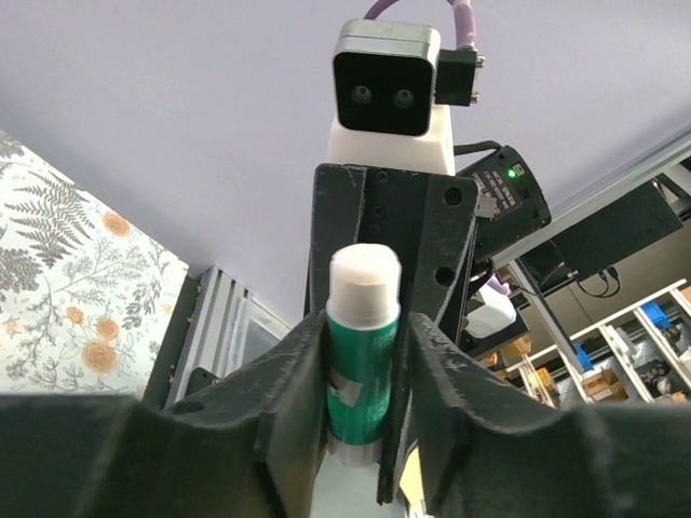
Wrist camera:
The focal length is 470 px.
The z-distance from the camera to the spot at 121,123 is 65.5 cm.
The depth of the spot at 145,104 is 64.0 cm.
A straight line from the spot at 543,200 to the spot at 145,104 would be 56.4 cm long.
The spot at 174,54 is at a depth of 60.3 cm.
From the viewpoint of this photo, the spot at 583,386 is 377.5 cm away.
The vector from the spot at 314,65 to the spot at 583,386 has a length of 400.0 cm.
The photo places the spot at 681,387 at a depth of 328.8 cm.
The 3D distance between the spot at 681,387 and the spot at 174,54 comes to 402.7 cm.
